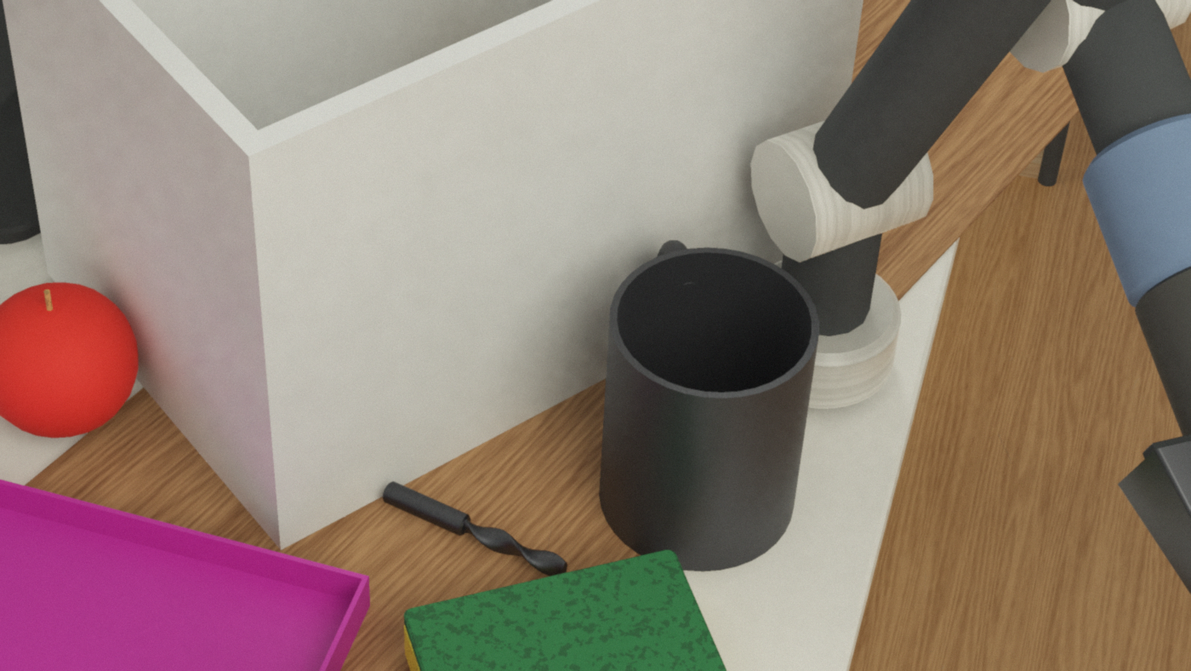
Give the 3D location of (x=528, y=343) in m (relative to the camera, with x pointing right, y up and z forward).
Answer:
(-0.028, -0.003, 1.076)

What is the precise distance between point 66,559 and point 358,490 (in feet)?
0.404

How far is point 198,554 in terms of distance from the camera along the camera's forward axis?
1043 millimetres

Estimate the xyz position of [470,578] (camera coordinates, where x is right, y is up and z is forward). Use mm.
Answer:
(-52, -101, 1048)

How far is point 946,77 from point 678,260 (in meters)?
0.152

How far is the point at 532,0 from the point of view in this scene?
1.242 meters

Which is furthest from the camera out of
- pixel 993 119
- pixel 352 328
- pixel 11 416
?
pixel 993 119

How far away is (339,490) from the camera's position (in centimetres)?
105.6

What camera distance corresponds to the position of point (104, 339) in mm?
1061

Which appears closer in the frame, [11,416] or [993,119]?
[11,416]

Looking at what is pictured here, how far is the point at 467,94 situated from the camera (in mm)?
951

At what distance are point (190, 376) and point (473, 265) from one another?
133 millimetres

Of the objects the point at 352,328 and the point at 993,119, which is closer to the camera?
the point at 352,328

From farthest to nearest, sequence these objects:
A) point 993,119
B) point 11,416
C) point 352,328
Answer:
1. point 993,119
2. point 11,416
3. point 352,328

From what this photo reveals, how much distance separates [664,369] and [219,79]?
24.5 cm

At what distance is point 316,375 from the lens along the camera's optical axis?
0.998 m

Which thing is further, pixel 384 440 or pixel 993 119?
pixel 993 119

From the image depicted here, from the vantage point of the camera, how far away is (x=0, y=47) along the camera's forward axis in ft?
4.134

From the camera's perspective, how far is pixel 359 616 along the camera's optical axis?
1.023m

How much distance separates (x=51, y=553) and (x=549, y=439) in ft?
0.714

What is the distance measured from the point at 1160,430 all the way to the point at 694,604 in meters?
1.131

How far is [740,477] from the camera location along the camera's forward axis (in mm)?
1015

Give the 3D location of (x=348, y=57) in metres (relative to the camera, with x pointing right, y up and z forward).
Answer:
(-0.116, 0.130, 1.185)
